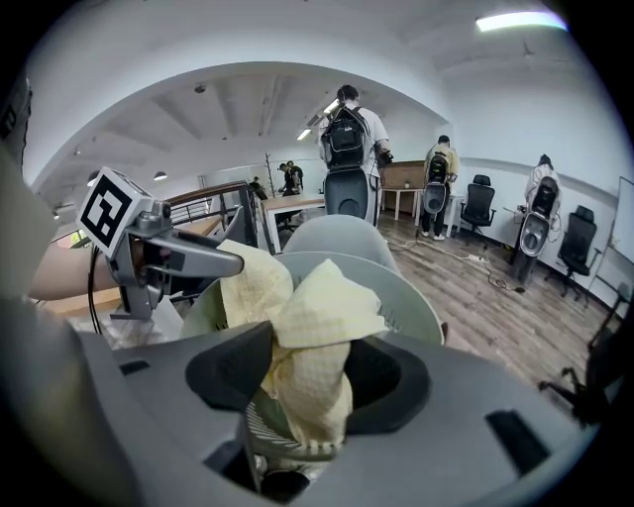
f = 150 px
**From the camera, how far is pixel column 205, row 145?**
3.870 meters.

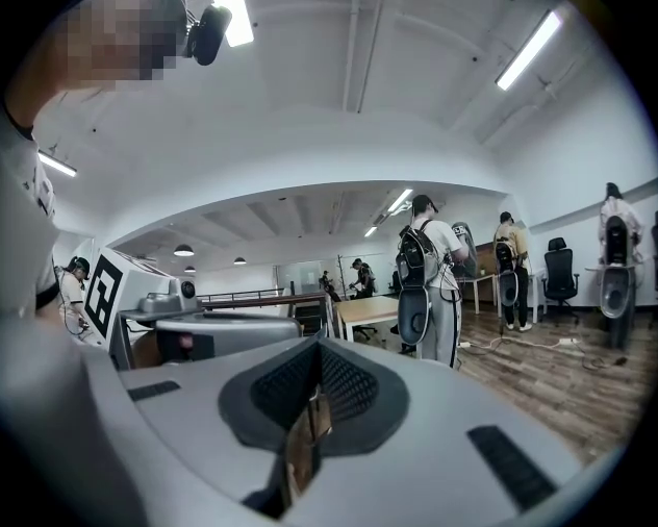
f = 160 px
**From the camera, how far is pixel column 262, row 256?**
6.120 meters.

